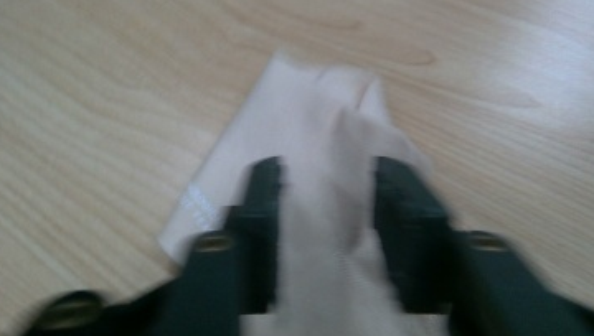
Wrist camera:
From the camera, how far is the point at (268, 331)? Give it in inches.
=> Approximately 4 in.
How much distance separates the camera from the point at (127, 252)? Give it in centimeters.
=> Close to 13 cm.
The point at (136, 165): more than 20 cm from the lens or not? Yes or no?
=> no
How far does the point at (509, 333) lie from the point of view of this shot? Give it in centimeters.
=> I'd estimate 5 cm.
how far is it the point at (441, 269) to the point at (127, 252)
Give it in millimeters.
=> Estimated: 109 mm.
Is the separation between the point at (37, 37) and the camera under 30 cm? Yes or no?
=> yes
